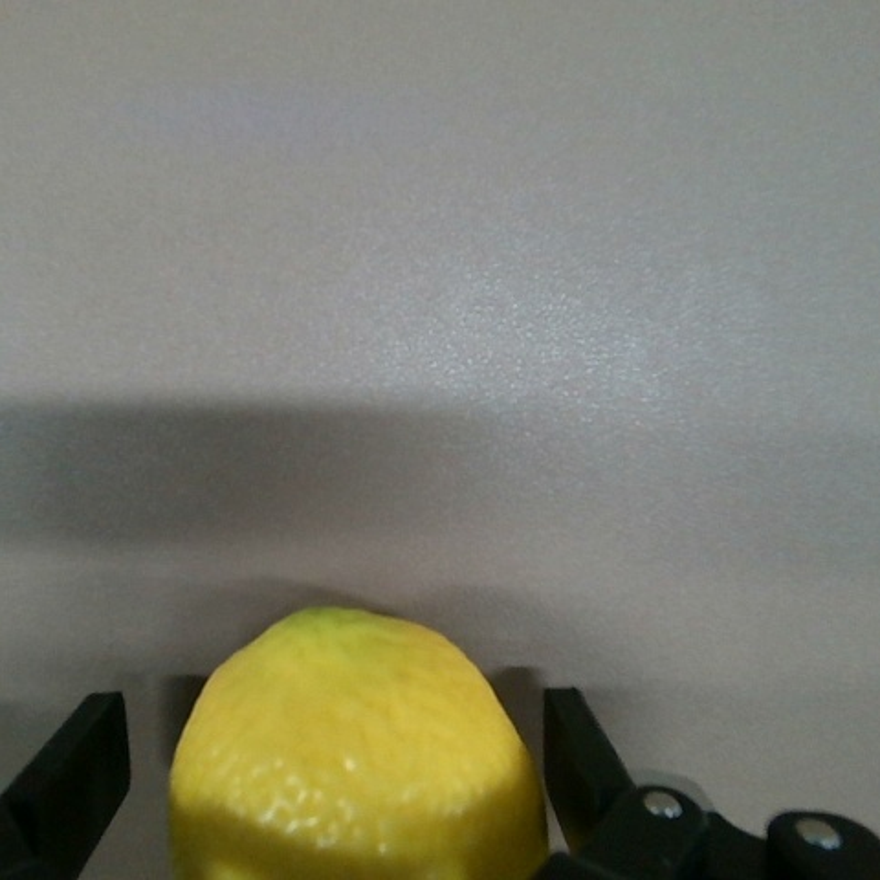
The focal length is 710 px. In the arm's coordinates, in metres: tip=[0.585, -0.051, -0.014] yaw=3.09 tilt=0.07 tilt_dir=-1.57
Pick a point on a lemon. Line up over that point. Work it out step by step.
Lemon: at (358, 748)
Where the gripper would land: (337, 701)
Offset right in the picture ~ 0.007 m
Offset up in the picture ~ 0.014 m (measured parallel to the ground, though from here the point appears below the landing spot)
Picture right, in the arm's axes = (cos(yaw), sin(yaw)) = (cos(3.09), sin(3.09)) = (-0.999, 0.052)
Picture up, in the arm's axes = (-sin(yaw), cos(yaw)) = (-0.052, -0.999)
Move = offset right * picture right + offset up * picture up = 0.007 * (-0.999, 0.052) + 0.014 * (-0.052, -0.999) = (-0.008, -0.014) m
New position = tip + move = (0.585, -0.051) + (-0.008, -0.014) = (0.577, -0.065) m
Length of the move = sqrt((-0.008)**2 + (-0.014)**2) = 0.016 m
Lined up already (within 0.02 m)? 0.016 < 0.02, so yes
